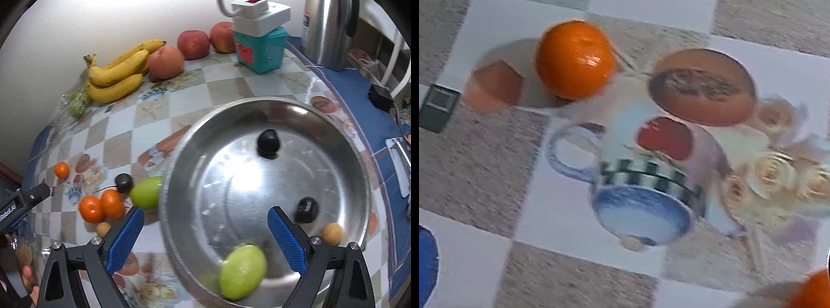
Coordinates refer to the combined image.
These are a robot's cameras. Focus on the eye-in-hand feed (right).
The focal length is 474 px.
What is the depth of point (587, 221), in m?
0.202
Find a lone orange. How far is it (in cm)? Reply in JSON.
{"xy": [575, 60], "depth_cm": 20.6}
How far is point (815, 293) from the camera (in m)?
0.154
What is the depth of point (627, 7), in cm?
25.0
